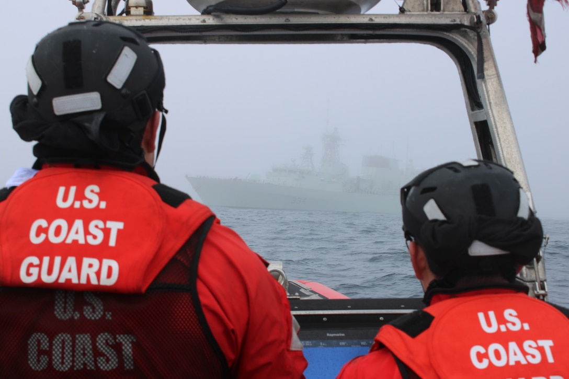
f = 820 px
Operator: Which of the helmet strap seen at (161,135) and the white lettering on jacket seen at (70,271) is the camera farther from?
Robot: It would be the helmet strap.
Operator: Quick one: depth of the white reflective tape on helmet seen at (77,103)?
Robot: Looks like 1.40 m.
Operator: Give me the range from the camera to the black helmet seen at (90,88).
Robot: It's about 1.41 m away.
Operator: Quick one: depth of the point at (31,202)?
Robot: 1.39 m.
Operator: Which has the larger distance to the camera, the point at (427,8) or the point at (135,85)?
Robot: The point at (427,8) is more distant.
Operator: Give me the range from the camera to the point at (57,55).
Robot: About 1.42 m from the camera.
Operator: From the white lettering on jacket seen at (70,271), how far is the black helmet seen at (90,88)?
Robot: Roughly 0.31 m in a straight line.
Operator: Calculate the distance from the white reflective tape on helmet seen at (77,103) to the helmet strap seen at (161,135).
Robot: roughly 0.26 m
